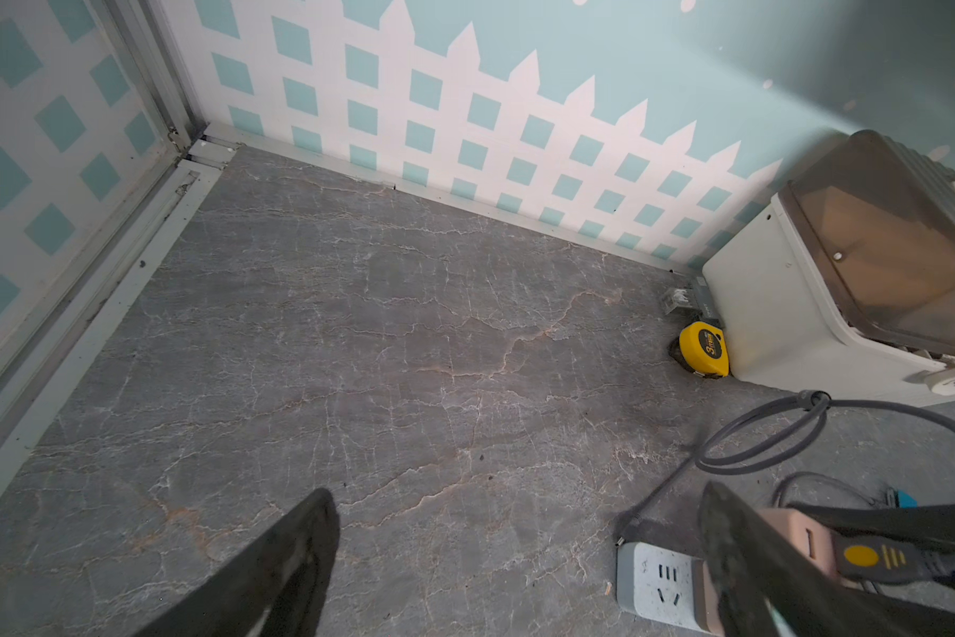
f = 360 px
Please tell me if, in the camera image, the end effector must shift up or down to be aimed at the power strip located at (652, 569). down
In which lateral direction, left or right, does the power strip located at (652, 569) sit relative to the gripper? right
Along the approach axis only, how far from the fingertips to the power strip located at (652, 569) in metres? Roughly is fine. Leave out the unit. 0.10
